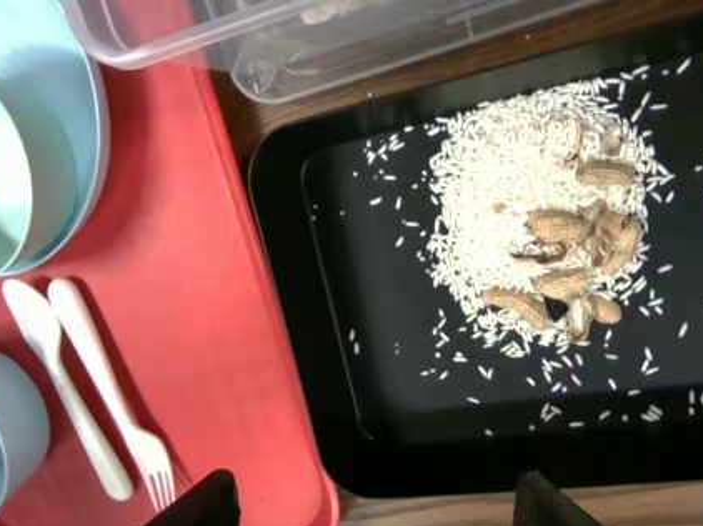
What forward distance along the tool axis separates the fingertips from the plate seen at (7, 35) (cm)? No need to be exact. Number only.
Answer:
26
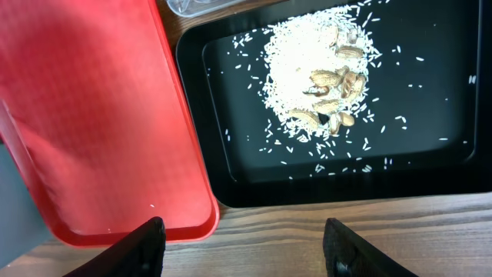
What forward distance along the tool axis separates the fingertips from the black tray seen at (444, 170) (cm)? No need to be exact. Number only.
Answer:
14
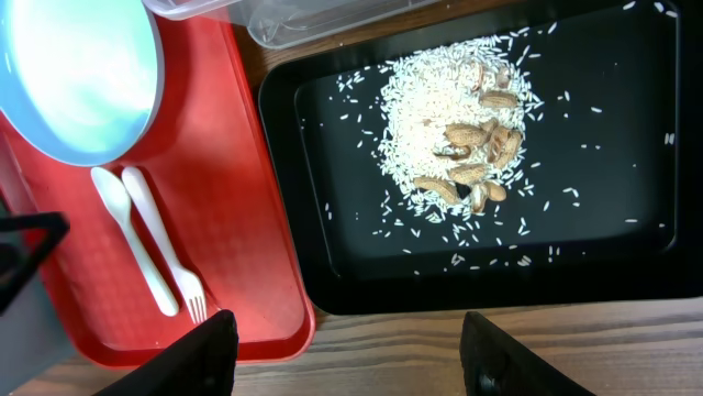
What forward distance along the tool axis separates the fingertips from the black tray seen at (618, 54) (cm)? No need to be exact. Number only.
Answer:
17
